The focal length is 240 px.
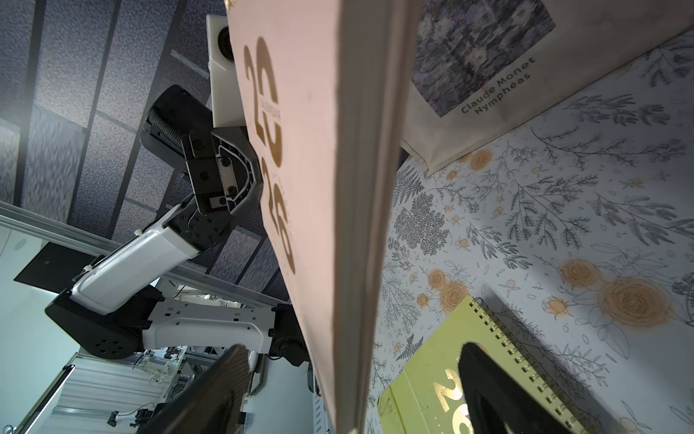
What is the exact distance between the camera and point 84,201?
1.940ft

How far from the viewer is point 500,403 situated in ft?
0.227

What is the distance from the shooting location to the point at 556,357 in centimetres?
23.4

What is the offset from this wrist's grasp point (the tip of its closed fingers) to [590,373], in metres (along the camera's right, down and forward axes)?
(0.209, 0.076, 0.117)

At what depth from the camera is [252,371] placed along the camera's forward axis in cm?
80.7

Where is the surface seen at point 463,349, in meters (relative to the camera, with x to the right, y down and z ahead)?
(0.043, 0.046, 0.092)

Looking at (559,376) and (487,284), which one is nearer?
(559,376)

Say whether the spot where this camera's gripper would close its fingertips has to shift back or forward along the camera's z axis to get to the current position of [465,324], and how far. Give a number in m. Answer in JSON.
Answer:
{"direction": "forward", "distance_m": 0.198}

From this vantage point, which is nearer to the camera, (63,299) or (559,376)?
(559,376)

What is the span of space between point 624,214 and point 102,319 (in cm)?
63.0

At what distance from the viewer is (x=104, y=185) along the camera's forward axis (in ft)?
1.897

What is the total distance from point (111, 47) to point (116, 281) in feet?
1.396

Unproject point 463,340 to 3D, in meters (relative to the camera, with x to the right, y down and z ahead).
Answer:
(0.134, 0.133, 0.287)

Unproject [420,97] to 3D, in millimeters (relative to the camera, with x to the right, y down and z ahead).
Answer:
(117, -188, 404)

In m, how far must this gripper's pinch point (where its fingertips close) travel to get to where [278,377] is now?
0.713

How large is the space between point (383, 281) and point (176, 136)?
39.5 centimetres

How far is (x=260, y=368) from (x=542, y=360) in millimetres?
793

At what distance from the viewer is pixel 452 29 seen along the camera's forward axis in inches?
12.65

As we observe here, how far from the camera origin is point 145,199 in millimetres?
611

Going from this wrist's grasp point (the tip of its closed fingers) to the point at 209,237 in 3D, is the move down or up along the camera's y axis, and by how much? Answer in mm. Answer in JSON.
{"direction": "up", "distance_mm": 30}

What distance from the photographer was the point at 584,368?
216 mm

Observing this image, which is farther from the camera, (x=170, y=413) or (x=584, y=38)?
(x=584, y=38)

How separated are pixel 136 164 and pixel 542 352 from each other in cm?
80.3

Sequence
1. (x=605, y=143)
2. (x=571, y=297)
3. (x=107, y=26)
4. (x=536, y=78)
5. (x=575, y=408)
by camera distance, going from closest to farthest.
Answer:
(x=575, y=408) → (x=571, y=297) → (x=605, y=143) → (x=536, y=78) → (x=107, y=26)

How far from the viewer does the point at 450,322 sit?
0.309 meters

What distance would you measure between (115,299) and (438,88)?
1.802ft

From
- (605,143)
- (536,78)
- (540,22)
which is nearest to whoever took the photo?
(605,143)
